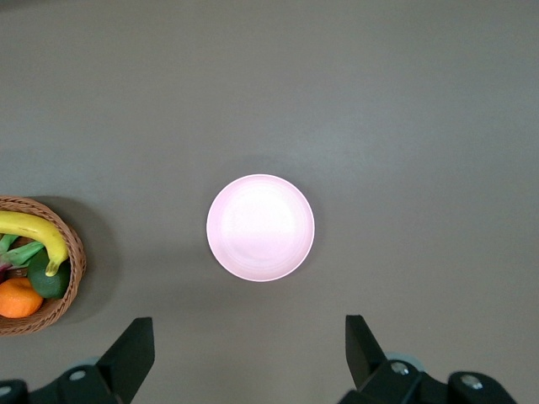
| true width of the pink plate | 19.6 cm |
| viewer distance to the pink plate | 61.2 cm |
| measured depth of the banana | 56.7 cm |
